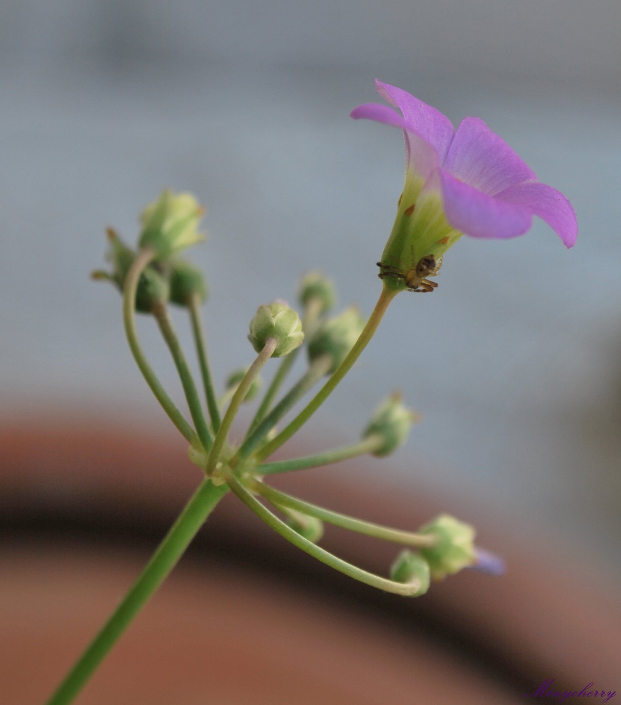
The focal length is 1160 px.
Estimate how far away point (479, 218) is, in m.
0.070
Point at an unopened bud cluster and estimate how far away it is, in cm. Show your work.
Location: (166, 244)
Edges: (143, 312), (180, 194)
Apparent span = sqrt((180 - 143)^2 + (312 - 194)^2) = 124 px
Real span: about 1.0 cm
Distance = focal length * real span / apparent span = 1160 * 1.0 / 124 = 9.4 cm
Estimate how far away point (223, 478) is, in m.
0.080
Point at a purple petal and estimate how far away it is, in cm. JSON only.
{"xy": [485, 159], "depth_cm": 8.0}
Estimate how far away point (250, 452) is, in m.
0.083
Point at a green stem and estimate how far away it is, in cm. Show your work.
Location: (138, 349)
Edges: (134, 259), (189, 443)
Apparent span = sqrt((189 - 134)^2 + (443 - 259)^2) = 192 px
Real span: about 1.4 cm
Distance = focal length * real span / apparent span = 1160 * 1.4 / 192 = 8.5 cm
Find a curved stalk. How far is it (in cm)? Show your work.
Location: (316, 548)
Edges: (224, 478), (412, 595)
Apparent span = sqrt((412 - 224)^2 + (595 - 478)^2) = 221 px
Real span: about 1.5 cm
Distance = focal length * real span / apparent span = 1160 * 1.5 / 221 = 7.9 cm
